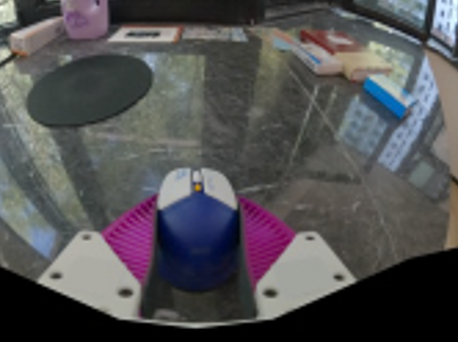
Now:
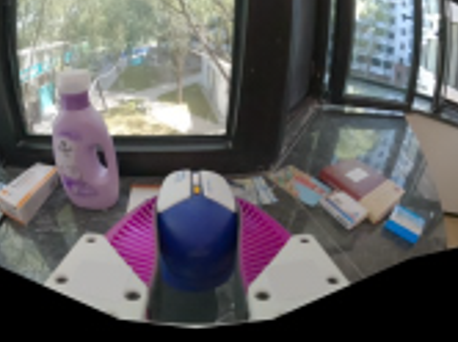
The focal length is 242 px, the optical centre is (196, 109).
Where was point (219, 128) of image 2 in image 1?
out of view
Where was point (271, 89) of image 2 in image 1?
out of view
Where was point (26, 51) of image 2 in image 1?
out of view
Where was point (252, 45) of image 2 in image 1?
out of view
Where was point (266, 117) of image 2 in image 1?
out of view
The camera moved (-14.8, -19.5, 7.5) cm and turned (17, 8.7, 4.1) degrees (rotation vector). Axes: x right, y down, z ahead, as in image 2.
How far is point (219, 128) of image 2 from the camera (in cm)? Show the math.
Same point in image 1: out of view, so can't triangulate
Depth ≈ 58.3 cm
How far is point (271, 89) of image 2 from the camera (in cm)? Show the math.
Same point in image 1: out of view, so can't triangulate
Depth ≈ 49.6 cm
